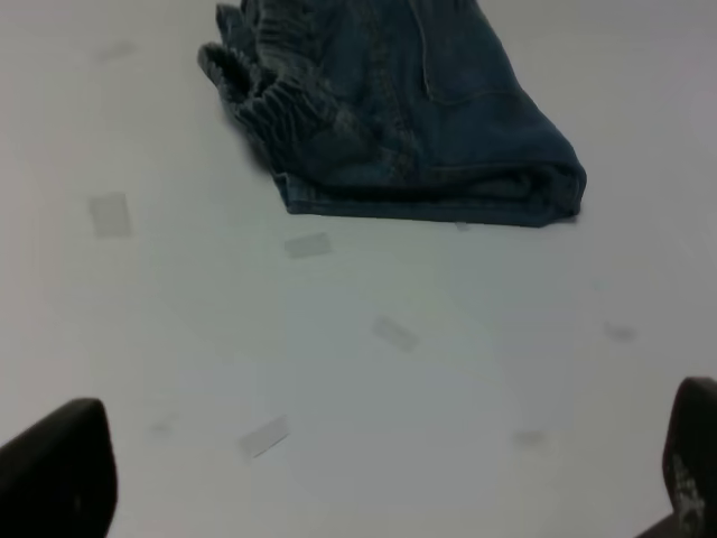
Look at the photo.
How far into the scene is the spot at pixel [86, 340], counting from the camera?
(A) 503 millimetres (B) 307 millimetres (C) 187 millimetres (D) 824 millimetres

B

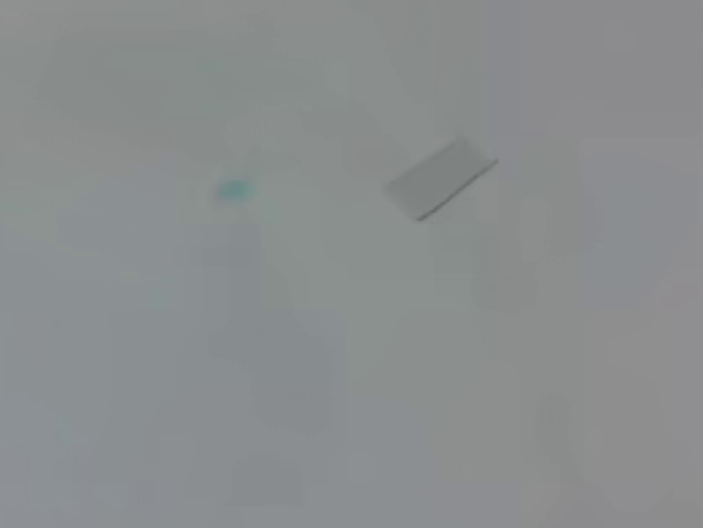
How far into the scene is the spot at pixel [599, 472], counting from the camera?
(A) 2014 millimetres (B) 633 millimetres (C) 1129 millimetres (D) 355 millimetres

D

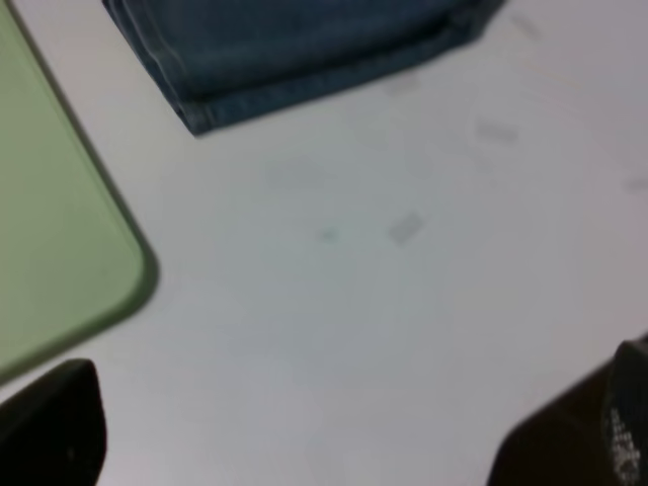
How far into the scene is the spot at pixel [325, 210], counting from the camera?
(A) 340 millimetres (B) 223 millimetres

A

